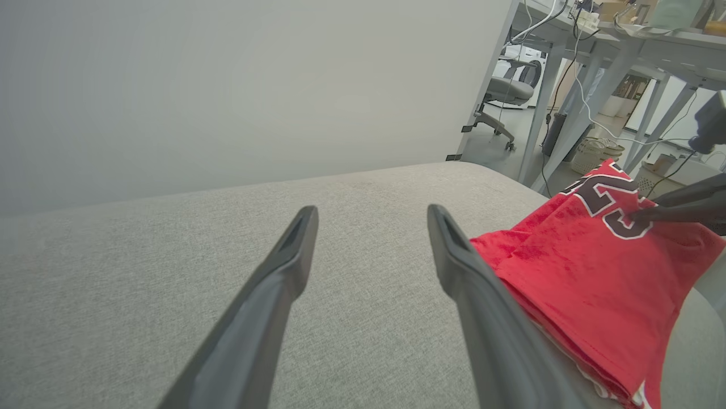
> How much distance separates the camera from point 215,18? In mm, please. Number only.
383
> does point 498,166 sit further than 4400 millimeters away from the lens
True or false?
False
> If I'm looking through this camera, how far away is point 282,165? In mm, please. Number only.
566
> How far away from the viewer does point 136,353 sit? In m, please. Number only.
0.172
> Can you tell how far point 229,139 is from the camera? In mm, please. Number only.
483
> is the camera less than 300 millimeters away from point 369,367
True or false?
True
